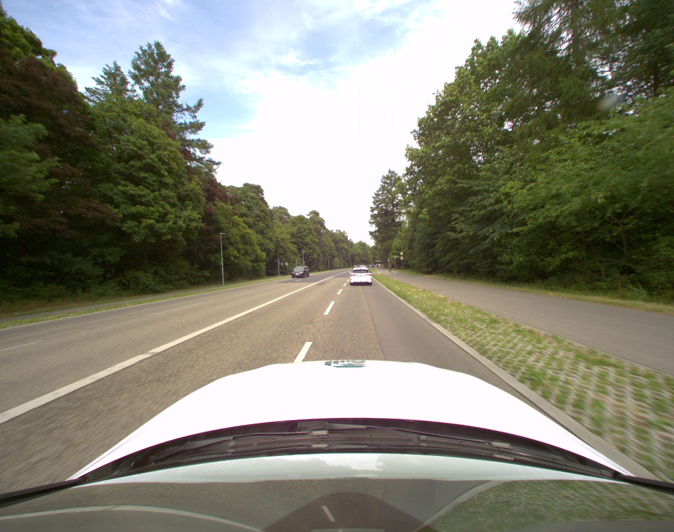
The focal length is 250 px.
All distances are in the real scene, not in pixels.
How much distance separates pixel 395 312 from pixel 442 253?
2094 centimetres

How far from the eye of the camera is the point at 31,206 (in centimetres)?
1361

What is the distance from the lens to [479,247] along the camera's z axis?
57.2ft

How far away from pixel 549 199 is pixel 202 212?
2336cm

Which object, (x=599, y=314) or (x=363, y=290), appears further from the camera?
(x=363, y=290)

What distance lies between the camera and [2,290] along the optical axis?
489 inches

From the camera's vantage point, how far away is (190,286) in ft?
79.6

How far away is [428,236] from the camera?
32087mm

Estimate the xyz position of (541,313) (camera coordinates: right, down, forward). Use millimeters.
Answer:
(5440, 1334, 6876)

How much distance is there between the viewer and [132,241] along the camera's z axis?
16.6m

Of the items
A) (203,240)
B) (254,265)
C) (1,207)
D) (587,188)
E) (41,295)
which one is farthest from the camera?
(254,265)

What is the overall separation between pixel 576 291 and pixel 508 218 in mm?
5491

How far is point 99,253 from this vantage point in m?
15.8

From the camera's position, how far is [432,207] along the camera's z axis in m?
22.1

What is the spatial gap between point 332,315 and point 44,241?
18.0 meters

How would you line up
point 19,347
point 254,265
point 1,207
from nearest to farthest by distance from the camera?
1. point 19,347
2. point 1,207
3. point 254,265

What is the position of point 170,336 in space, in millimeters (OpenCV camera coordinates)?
(-3898, 1612, 5759)

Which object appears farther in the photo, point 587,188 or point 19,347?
point 587,188

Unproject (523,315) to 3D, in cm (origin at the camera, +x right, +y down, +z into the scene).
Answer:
(499, 137, 691)

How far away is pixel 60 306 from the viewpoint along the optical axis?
12988 millimetres

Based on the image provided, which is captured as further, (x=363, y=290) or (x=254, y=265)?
(x=254, y=265)

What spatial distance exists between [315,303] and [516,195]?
36.3ft

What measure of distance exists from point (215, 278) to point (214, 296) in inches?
628
